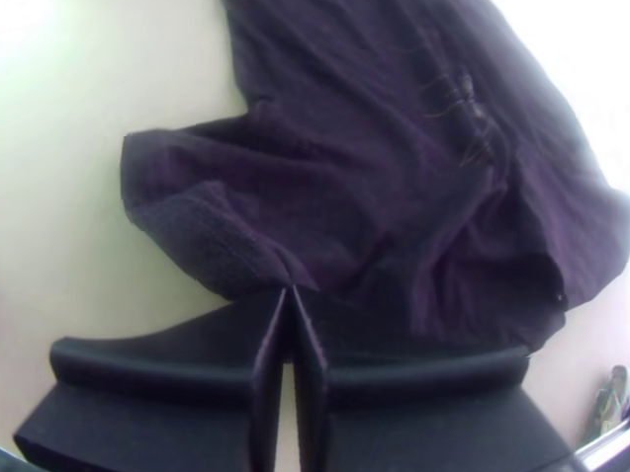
point (400,195) ↔ point (538,232) distance (inches)	4.4
point (141,289) ↔ point (339,213) distance (inches)	4.8
point (250,181) ↔ point (447,333) distance (inches)	6.1
point (50,221) distance to camera (inches)	6.4
shallower of point (141,289) and point (538,232)	point (141,289)
point (400,195) depth from viewpoint (inches)	8.6
